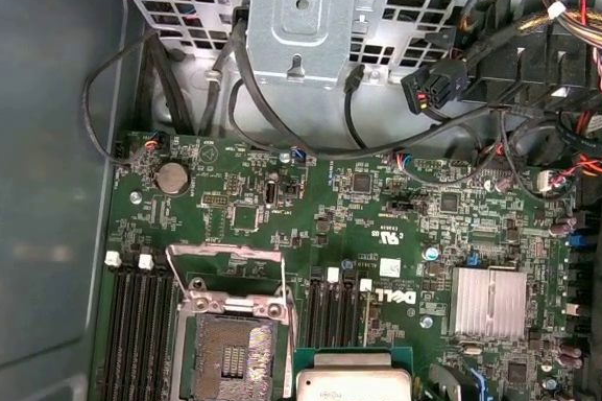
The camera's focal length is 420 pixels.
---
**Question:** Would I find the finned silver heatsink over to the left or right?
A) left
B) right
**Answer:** B

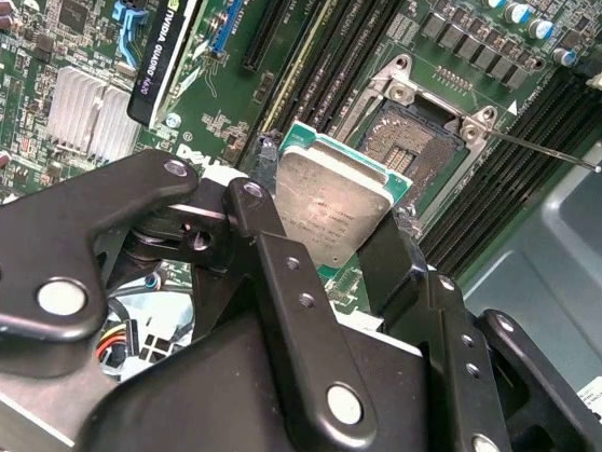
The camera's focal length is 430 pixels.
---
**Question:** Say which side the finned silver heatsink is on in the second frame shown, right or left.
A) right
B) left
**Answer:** B

